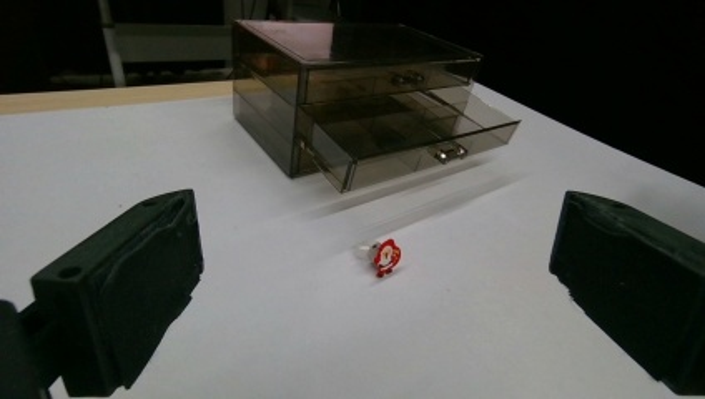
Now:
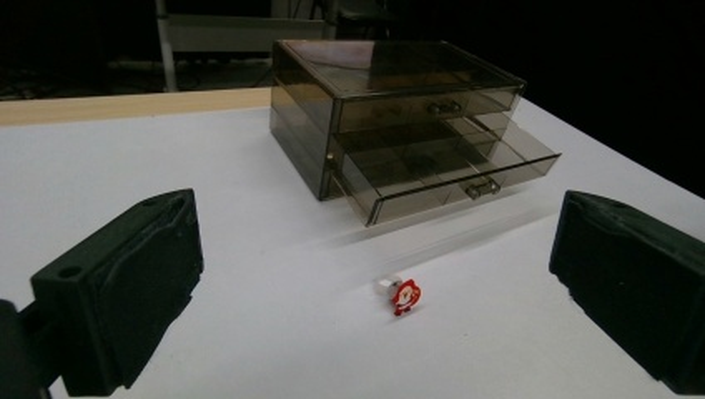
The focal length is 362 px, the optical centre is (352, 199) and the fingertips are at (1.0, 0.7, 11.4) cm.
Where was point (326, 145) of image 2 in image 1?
[294, 117]
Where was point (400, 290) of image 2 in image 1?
[381, 250]
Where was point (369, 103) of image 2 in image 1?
[335, 73]
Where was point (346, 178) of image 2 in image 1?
[316, 149]
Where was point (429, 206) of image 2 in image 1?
[402, 173]
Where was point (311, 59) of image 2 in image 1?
[273, 35]
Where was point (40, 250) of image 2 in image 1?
out of view
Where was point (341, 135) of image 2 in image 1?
[309, 105]
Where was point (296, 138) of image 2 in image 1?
[263, 120]
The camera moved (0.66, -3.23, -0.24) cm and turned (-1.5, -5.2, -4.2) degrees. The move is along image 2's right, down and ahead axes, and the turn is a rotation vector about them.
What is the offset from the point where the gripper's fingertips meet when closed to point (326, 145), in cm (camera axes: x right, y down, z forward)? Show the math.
Match in image 1: (294, 117)
Lens distortion: small
With the camera's turn undone = (294, 117) rotated by (1.5, 5.2, 4.2) degrees = (333, 105)
Disparity in y = 105 - 145 = -40 px
Pixels from centre = 105 - 199 = -94 px
Depth = (focal length * move down - pixels from centre * move ahead) / disparity = (362 * (-3.23) - (-94) * (-0.24)) / (-40) = (-1169.26 - 22.56) / (-40) = -1191.82 / (-40) = 29.8 cm
Right of the camera = (x - centre x) * depth / focal length = (326 - 352) * 29.8 / 362 = -2.1 cm
Down from the camera = (y - centre y) * depth / focal length = (145 - 199) * 29.8 / 362 = -4.4 cm
Offset = (right, down, depth) - fingertips = (-2.1, -4.4, 29.8) - (1.0, 0.7, 11.4) = (-3.1, -5.1, 18.4) cm
Between the fingers? no
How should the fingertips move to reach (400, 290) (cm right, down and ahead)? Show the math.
Match in image 1: (381, 250)
Lens distortion: small
With the camera's turn undone = (381, 250) rotated by (1.5, 5.2, 4.2) degrees = (411, 244)
Disparity in y = 244 - 290 = -46 px
Pixels from centre = 244 - 199 = 45 px
Depth = (focal length * move down - pixels from centre * move ahead) / disparity = (362 * (-3.23) - 45 * (-0.24)) / (-46) = (-1169.26 - (-10.8)) / (-46) = -1158.46 / (-46) = 25.2 cm
Right of the camera = (x - centre x) * depth / focal length = (400 - 352) * 25.2 / 362 = 3.3 cm
Down from the camera = (y - centre y) * depth / focal length = (290 - 199) * 25.2 / 362 = 6.3 cm
Offset = (right, down, depth) - fingertips = (3.3, 6.3, 25.2) - (1.0, 0.7, 11.4) = (2.3, 5.6, 13.8) cm
Between the fingers? no
